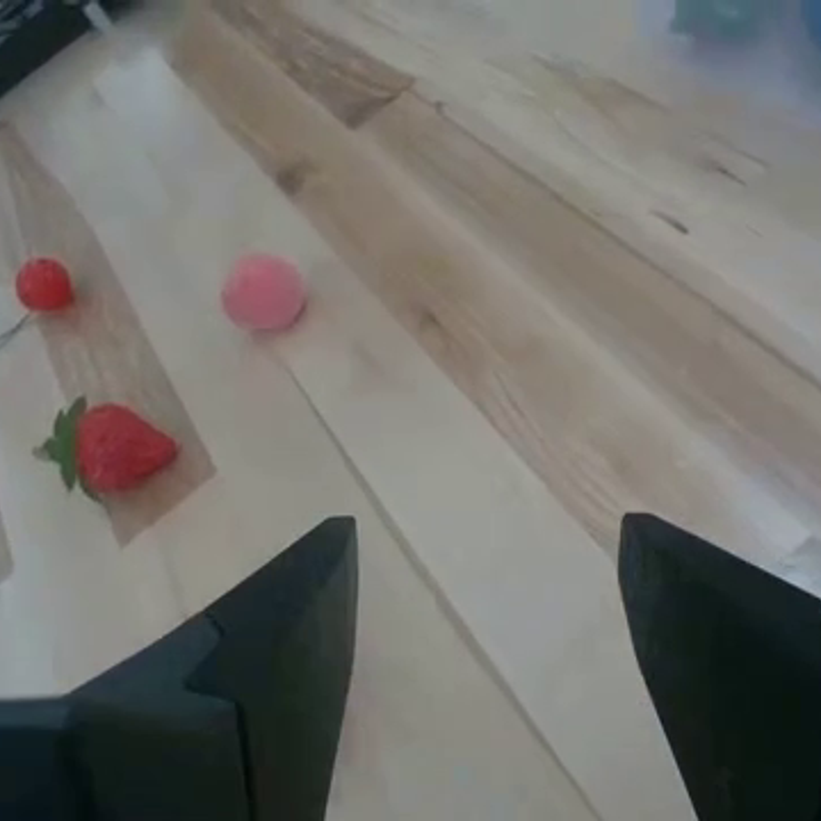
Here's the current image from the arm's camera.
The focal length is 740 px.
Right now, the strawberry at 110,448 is 20cm from the gripper tips.
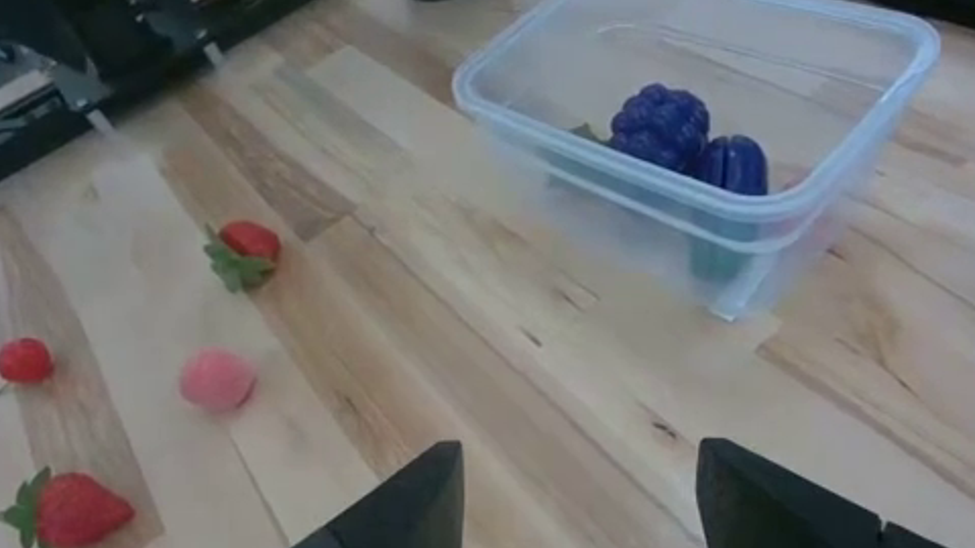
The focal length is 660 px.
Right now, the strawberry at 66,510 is 27cm from the gripper tips.
